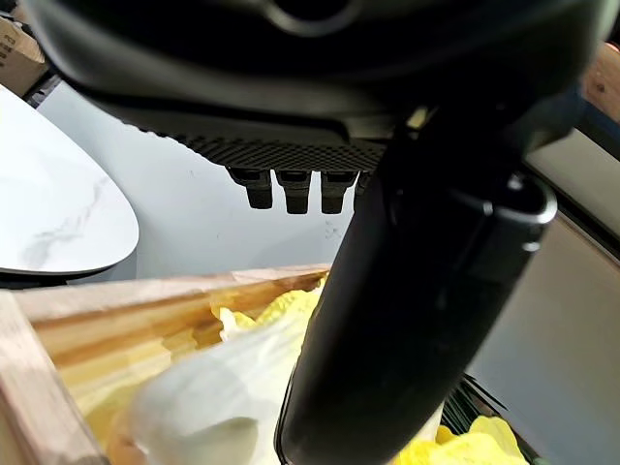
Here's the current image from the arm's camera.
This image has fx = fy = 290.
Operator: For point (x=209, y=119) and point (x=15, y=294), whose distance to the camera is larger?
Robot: point (x=15, y=294)
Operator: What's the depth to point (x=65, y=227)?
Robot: around 58.4 centimeters
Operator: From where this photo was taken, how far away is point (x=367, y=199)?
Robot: around 5.8 centimeters
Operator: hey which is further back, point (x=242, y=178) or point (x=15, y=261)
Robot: point (x=15, y=261)
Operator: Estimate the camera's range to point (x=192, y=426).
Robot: around 11.6 centimeters
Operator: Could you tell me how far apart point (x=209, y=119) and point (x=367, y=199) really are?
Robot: around 3.6 centimeters
